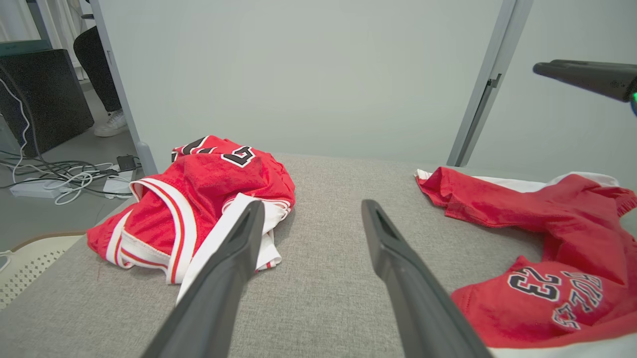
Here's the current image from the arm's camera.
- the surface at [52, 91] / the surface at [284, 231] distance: 1830mm
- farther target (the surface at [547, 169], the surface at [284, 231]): the surface at [547, 169]
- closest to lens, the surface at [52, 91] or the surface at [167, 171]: the surface at [167, 171]
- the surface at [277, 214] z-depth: 232mm
